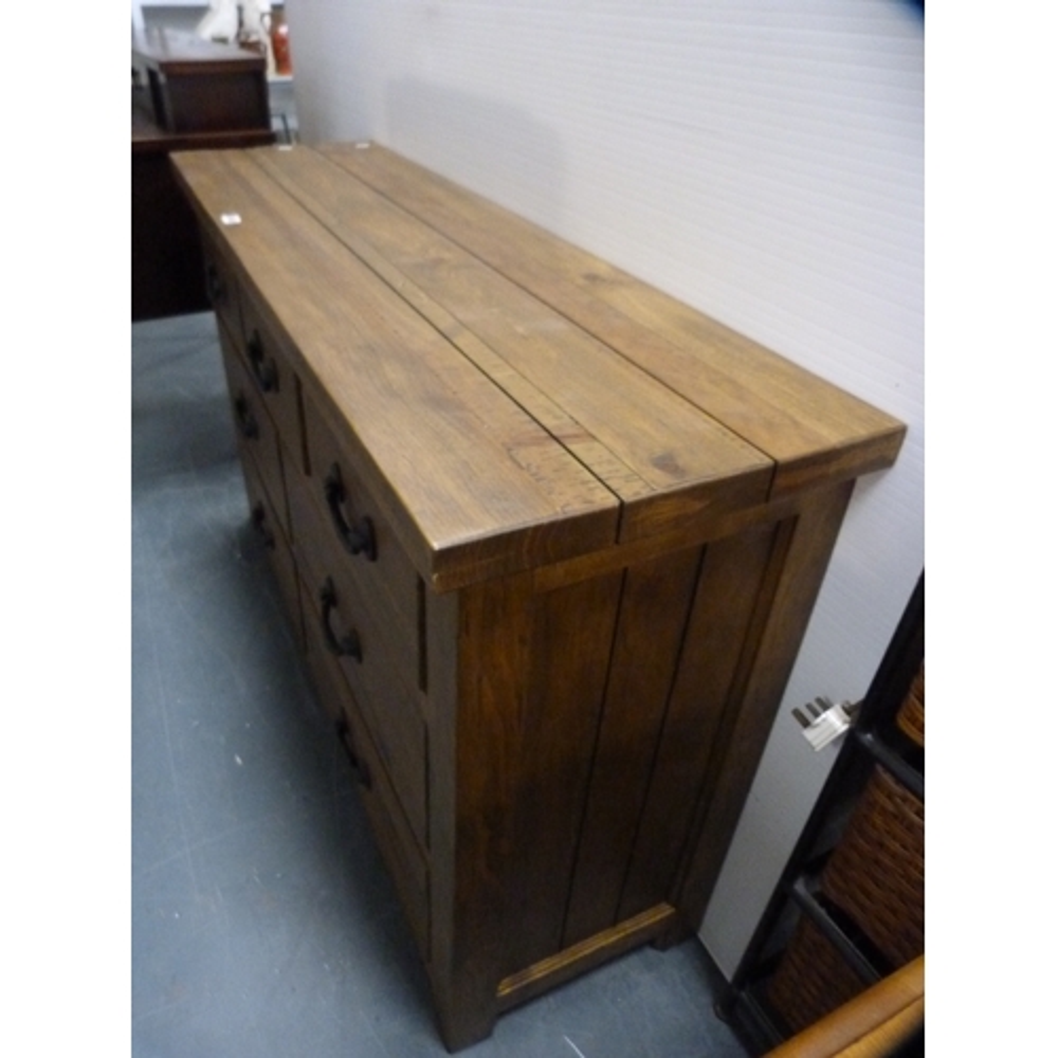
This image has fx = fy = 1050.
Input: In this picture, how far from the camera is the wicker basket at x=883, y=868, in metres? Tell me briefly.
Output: 1.21m from the camera.
